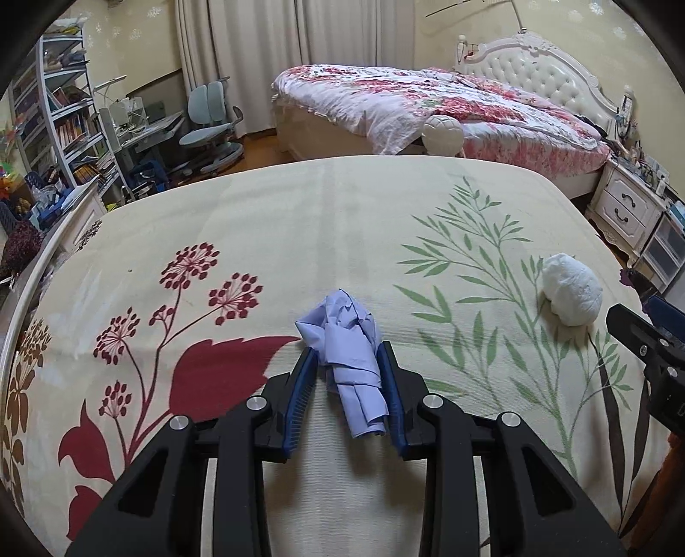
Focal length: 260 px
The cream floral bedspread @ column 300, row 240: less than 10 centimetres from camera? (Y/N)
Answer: N
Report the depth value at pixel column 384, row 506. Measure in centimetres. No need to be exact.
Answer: Maybe 8 centimetres.
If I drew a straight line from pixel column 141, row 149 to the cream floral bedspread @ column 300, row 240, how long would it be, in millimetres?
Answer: Straight line: 2014 millimetres.
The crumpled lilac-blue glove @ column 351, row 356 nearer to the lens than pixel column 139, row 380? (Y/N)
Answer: Y
